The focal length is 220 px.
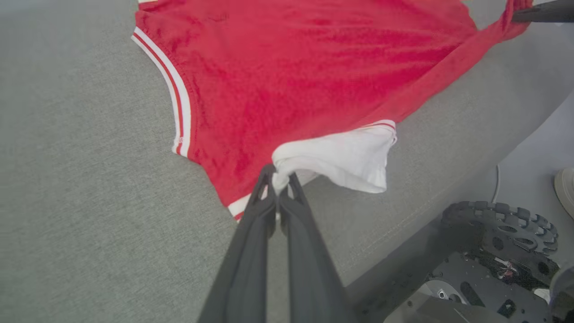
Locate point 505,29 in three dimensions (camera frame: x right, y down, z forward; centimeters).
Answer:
(29.2, -16.3, 27.5)

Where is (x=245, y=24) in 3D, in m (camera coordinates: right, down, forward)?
(-0.051, -0.161, 0.273)

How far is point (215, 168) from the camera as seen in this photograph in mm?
199

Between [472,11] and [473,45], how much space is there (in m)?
0.133

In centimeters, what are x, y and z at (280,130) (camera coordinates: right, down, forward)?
(-0.6, -2.2, 22.0)

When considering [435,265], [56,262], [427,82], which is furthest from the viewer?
[435,265]

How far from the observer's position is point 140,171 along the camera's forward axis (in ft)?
0.635

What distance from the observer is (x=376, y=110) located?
243mm

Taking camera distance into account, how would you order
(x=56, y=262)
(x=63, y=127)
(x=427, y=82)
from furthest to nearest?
(x=427, y=82) → (x=63, y=127) → (x=56, y=262)

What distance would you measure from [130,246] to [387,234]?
23.0 cm

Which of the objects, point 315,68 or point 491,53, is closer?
point 315,68

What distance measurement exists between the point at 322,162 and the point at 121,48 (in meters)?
0.275

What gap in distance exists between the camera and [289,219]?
76mm

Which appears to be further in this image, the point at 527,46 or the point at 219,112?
the point at 527,46

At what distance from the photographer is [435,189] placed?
0.234 m

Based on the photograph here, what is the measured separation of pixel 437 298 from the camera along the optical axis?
1.286 feet

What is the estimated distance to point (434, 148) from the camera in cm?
24.8

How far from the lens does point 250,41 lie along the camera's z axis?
262mm

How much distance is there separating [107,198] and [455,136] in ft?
1.212

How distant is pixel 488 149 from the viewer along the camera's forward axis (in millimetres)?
259

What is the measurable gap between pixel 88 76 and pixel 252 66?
0.582 ft

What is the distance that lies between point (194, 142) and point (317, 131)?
0.121 m
